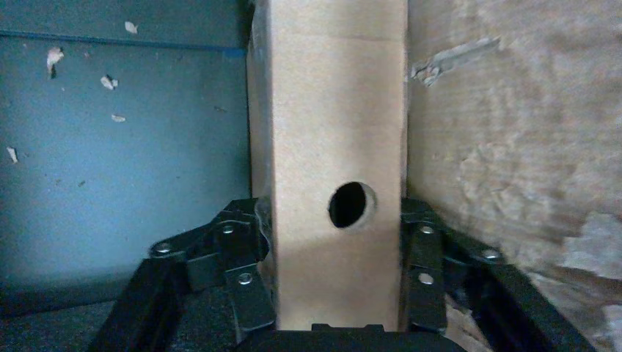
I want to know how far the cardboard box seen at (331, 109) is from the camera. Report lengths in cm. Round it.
12 cm.

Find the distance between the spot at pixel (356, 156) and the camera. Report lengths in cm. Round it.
12 cm.

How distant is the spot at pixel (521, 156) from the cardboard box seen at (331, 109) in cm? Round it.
7 cm.

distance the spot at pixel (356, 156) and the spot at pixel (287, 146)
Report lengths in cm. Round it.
3 cm.

